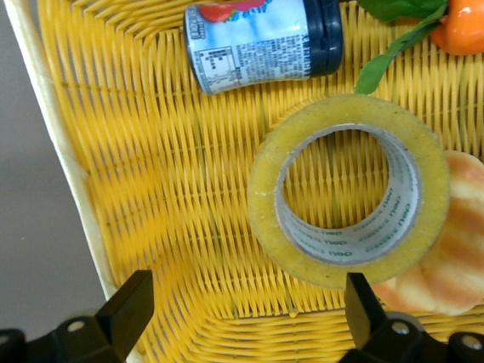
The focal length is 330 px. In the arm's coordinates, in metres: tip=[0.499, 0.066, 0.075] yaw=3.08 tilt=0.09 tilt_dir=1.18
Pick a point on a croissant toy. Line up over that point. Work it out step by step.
Croissant toy: pixel (464, 252)
Where the gripper would land: (261, 221)
Offset right in the picture ~ 0.132 m
Offset up in the picture ~ -0.011 m
Picture right, in the arm's axes = (cos(yaw), sin(yaw)) = (cos(3.08), sin(3.08)) = (-0.998, 0.062)
Picture up, in the arm's axes = (-sin(yaw), cos(yaw)) = (-0.062, -0.998)
Move = offset right * picture right + offset up * picture up = 0.132 * (-0.998, 0.062) + (-0.011) * (-0.062, -0.998) = (-0.131, 0.019) m
Goal = tip + move = (0.499, 0.066) + (-0.131, 0.019) = (0.368, 0.085) m
Distance to move = sqrt((-0.131)**2 + 0.019**2) = 0.132 m
Lined up already (within 0.02 m)? 0.132 >= 0.02, so no
